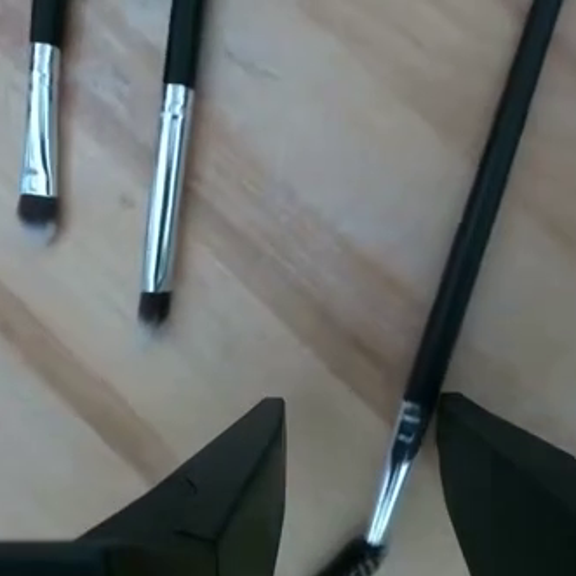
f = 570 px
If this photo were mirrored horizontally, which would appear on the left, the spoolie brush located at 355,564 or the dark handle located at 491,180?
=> the dark handle
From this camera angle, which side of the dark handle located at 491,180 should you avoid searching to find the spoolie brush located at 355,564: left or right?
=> right
